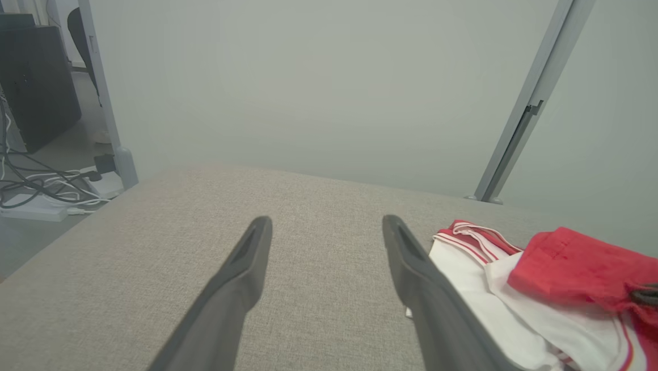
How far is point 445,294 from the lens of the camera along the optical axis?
0.07 metres

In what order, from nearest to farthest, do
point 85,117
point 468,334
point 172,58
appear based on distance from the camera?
point 468,334 → point 172,58 → point 85,117

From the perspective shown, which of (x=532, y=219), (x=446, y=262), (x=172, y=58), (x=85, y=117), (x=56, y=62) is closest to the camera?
(x=446, y=262)

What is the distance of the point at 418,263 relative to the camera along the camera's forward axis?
7.8 centimetres

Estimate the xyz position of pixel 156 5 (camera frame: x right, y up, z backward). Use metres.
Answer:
(-0.366, 0.381, -0.601)

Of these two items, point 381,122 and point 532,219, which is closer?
point 532,219

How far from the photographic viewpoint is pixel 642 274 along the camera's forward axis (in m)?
0.21

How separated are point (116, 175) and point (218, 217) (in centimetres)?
99.3

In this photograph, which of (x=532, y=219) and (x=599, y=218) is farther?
(x=599, y=218)

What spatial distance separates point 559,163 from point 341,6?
658 mm

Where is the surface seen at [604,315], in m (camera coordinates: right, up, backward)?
(0.223, -0.104, -0.206)

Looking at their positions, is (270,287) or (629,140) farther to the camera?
(629,140)

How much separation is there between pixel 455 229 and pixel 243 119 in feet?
1.88

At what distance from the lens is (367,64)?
632 millimetres

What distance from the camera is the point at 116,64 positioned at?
661 mm

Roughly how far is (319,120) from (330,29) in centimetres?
19.4

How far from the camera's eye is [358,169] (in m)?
0.75

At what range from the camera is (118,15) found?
0.61 meters

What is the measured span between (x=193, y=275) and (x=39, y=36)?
1727 millimetres

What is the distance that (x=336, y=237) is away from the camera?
0.31 m

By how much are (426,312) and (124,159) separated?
930mm

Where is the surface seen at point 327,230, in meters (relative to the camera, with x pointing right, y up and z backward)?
(-0.002, -0.052, -0.320)

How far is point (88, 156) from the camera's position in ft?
4.10
